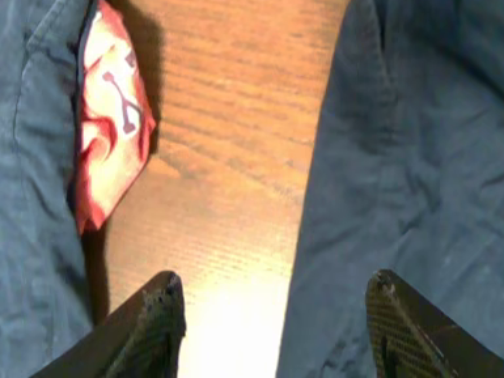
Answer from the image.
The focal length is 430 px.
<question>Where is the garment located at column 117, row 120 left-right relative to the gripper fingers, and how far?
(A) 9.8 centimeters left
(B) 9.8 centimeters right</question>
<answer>A</answer>
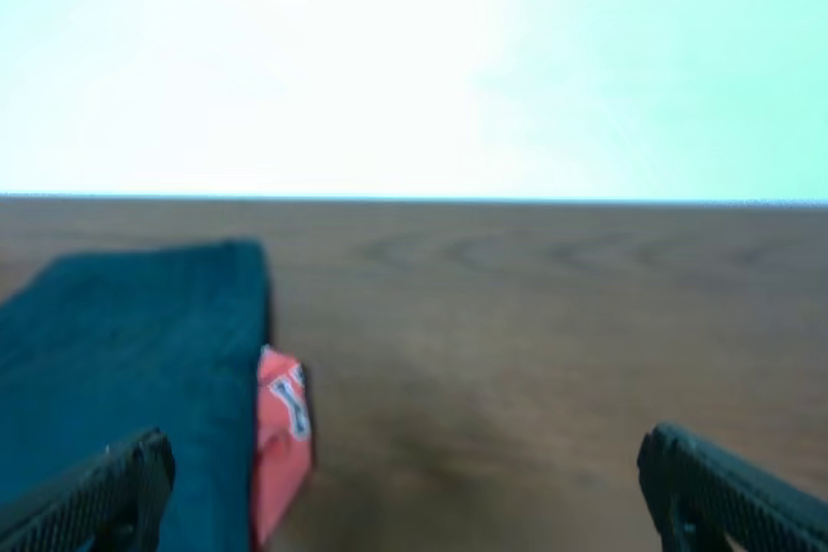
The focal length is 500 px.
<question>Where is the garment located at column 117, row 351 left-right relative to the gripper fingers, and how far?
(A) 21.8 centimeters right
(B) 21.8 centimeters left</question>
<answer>B</answer>
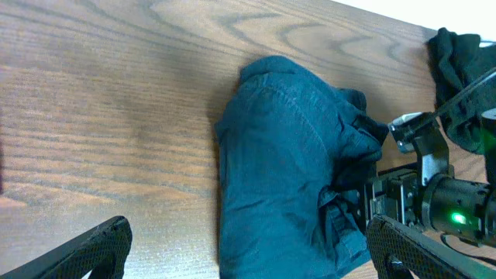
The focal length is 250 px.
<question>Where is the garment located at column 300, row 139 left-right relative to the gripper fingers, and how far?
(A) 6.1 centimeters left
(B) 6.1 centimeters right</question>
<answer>B</answer>
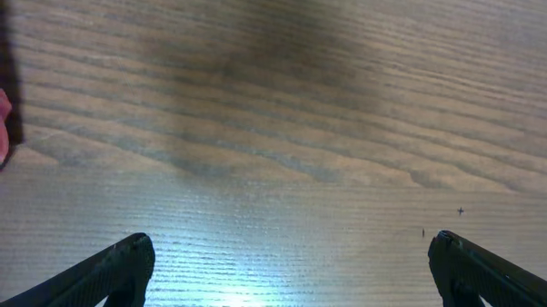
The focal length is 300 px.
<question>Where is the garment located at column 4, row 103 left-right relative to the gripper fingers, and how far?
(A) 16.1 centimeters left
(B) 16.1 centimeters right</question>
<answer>A</answer>
